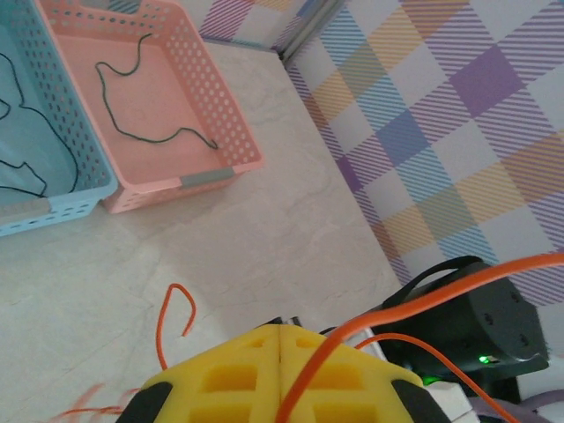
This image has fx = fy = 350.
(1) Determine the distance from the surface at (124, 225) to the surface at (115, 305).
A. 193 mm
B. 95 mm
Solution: B.
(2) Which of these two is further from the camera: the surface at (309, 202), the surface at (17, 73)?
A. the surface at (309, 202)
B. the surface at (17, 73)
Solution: A.
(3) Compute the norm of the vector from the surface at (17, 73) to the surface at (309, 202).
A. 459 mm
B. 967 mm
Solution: A.
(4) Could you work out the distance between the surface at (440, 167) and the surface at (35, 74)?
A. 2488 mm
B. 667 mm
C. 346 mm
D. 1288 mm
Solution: B.
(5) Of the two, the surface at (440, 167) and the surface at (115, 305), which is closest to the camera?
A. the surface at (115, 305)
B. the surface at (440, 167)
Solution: A.
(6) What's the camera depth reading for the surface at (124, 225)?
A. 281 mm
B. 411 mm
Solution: B.
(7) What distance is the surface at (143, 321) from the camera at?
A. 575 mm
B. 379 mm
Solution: B.
